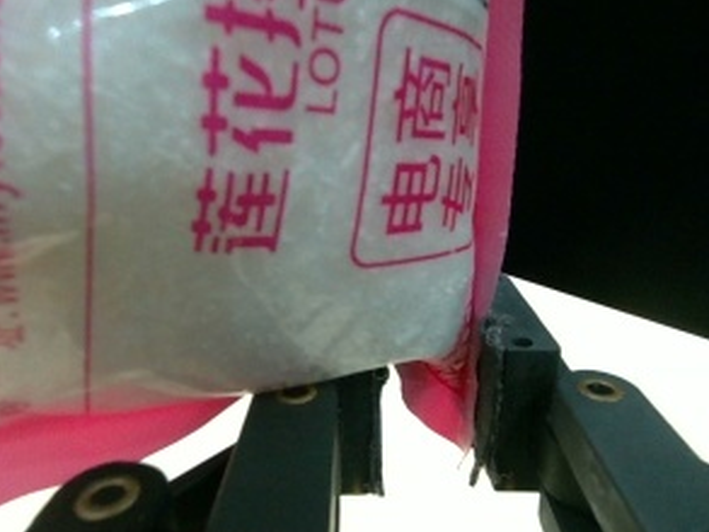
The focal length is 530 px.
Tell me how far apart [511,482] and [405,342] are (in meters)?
0.029

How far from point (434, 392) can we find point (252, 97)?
0.189ft

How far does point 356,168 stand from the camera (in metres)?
0.064

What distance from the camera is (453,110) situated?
0.068 metres

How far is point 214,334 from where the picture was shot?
66 mm

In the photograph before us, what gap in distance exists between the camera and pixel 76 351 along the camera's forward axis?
2.43 inches

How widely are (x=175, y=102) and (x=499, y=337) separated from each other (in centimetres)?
5.5

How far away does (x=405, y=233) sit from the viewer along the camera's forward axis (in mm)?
71

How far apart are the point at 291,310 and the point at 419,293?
0.062 ft

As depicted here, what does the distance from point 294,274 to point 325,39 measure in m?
0.027

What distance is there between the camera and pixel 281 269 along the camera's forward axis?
0.065 meters

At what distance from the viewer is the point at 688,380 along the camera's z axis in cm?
28.1

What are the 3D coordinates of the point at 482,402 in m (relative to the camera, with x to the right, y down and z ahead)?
(0.020, 0.022, 0.082)

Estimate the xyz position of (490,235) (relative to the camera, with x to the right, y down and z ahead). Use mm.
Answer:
(22, -5, 83)

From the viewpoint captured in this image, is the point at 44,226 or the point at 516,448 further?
the point at 516,448

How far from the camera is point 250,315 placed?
0.066 meters

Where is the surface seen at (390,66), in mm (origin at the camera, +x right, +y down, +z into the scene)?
(4, -23, 62)

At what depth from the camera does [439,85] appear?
66 millimetres

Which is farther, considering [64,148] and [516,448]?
[516,448]

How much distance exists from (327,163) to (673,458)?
0.053m
